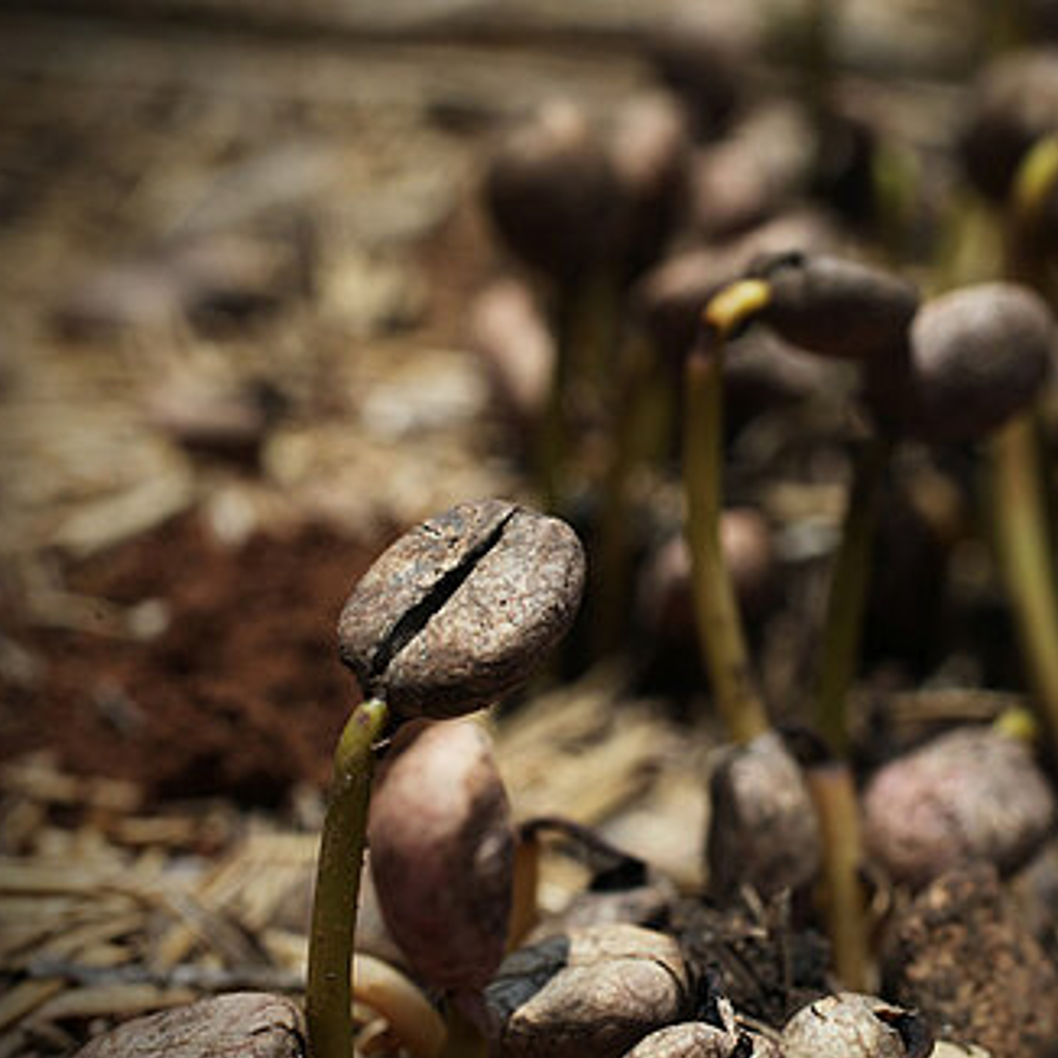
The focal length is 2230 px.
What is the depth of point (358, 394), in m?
0.177
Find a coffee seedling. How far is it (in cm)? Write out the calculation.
Pixel: (835, 332)
Opposite edges: (783, 254), (848, 981)
Size in pixels = √((848 - 783)² + (981 - 254)²) = 730 px
Actual size ≈ 3.7 cm
Depth = focal length × actual size / size in pixels = 2230 × 3.7 / 730 = 11.3 cm
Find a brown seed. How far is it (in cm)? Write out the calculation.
Pixel: (446, 858)
Opposite edges: (436, 725), (472, 1017)
Size in pixels = √((472 - 436)² + (1017 - 725)²) = 294 px
Actual size ≈ 1.3 cm
Depth = focal length × actual size / size in pixels = 2230 × 1.3 / 294 = 9.9 cm
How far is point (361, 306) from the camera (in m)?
0.186
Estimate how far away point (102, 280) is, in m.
0.185
